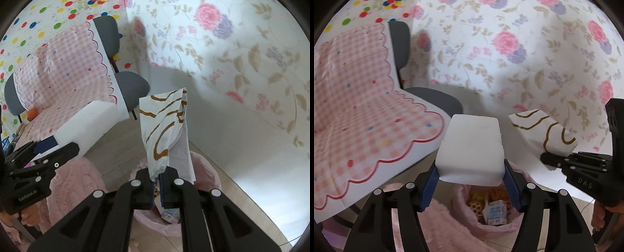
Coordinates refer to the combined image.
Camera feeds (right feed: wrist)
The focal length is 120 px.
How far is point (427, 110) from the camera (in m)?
0.276
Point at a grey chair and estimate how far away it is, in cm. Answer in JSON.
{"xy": [434, 99], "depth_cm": 32.9}
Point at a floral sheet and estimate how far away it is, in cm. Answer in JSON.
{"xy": [517, 48], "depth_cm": 36.1}
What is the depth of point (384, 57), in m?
0.312
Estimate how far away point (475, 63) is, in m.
0.480
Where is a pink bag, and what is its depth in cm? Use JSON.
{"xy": [469, 219], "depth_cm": 25.7}
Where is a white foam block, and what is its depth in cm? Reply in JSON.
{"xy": [472, 147], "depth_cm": 11.8}
